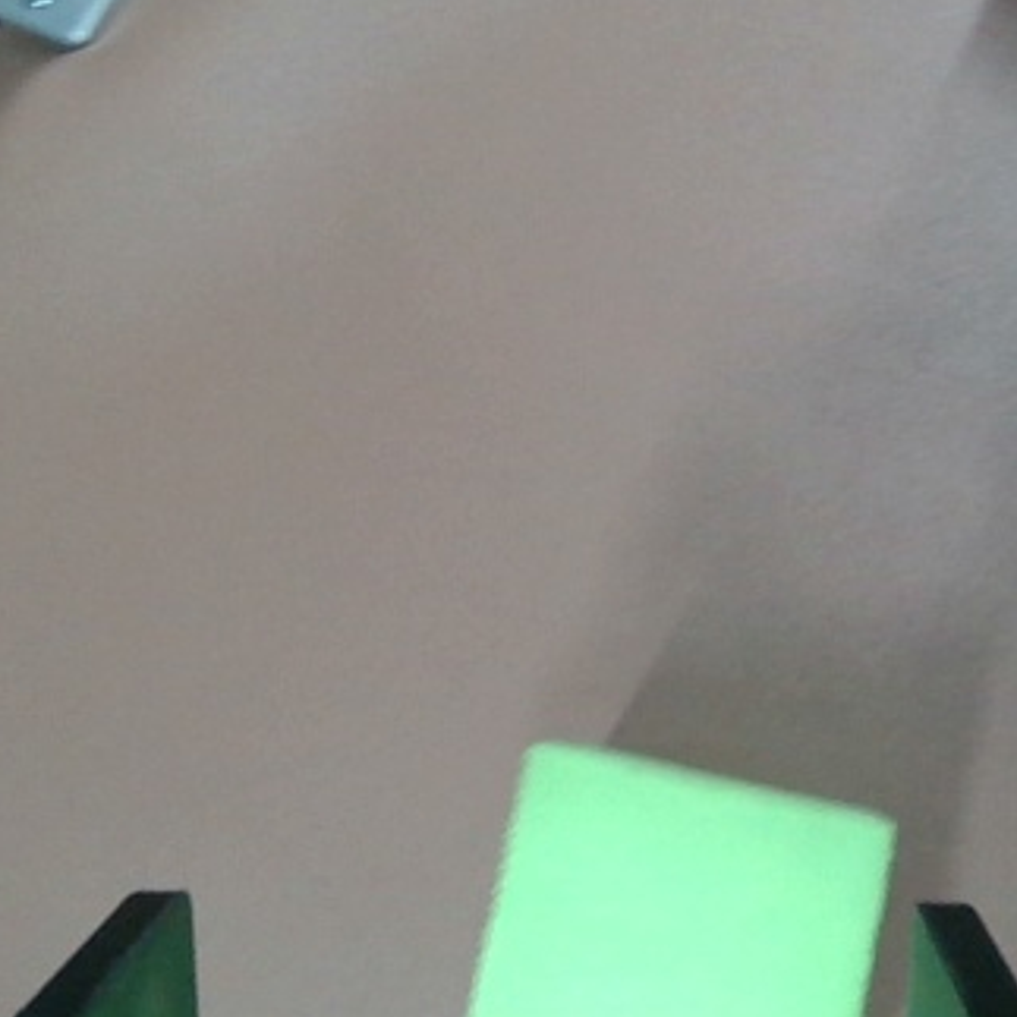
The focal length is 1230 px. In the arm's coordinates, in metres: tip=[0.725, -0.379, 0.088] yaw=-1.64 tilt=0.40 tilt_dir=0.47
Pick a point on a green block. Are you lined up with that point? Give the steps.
Green block: at (681, 971)
Going straight down, the gripper lands at: (606, 945)
Gap right in the image: about 0.012 m
Gap up in the image: about -0.004 m
Image right, in the arm's axes = (cos(yaw), sin(yaw)) = (cos(-1.64), sin(-1.64)) = (-0.069, -0.998)
Image up, in the arm's axes = (-sin(yaw), cos(yaw)) = (0.998, -0.069)
Move = gap right * image right + gap up * image up = 0.012 * (-0.069, -0.998) + (-0.004) * (0.998, -0.069) = (-0.005, -0.012) m
New position = tip + move = (0.725, -0.379) + (-0.005, -0.012) = (0.720, -0.391) m
Length of the move = sqrt((-0.005)^2 + (-0.012)^2) = 0.013 m
Lined up (within 0.02 m)? 0.013 < 0.02, so yes
